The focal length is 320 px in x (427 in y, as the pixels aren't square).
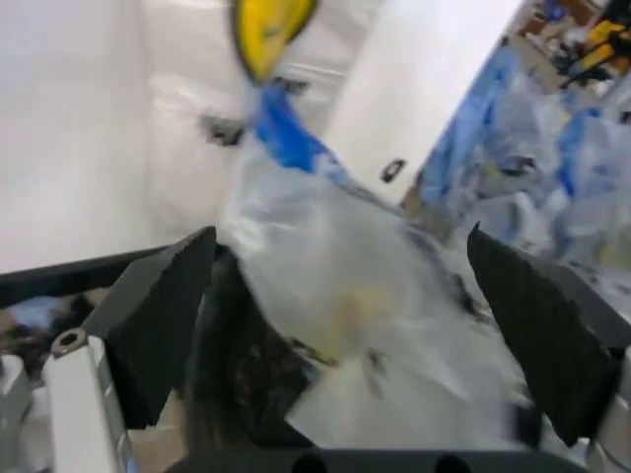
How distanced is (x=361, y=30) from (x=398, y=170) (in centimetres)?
36.8

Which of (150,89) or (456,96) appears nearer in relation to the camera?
(150,89)

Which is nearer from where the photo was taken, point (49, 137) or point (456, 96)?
point (49, 137)

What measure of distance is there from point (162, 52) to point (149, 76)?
0.027 meters

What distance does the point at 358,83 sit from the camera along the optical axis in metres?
0.496

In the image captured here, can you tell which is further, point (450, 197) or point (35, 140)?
point (450, 197)

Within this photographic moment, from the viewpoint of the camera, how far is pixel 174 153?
0.317 meters

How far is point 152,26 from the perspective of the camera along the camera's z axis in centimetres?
27.6

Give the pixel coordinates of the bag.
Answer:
(336, 305)

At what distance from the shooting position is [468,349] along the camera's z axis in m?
0.226

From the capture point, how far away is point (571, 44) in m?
3.759

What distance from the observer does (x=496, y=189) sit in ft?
2.731

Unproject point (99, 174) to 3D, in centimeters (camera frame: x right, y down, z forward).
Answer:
(-26.1, -5.8, 38.2)

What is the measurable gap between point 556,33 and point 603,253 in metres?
4.186

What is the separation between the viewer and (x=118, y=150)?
14.73 inches

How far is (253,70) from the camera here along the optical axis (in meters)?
0.282

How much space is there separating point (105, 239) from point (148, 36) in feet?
0.853

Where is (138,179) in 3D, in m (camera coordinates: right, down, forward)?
(-0.229, -0.058, 0.412)
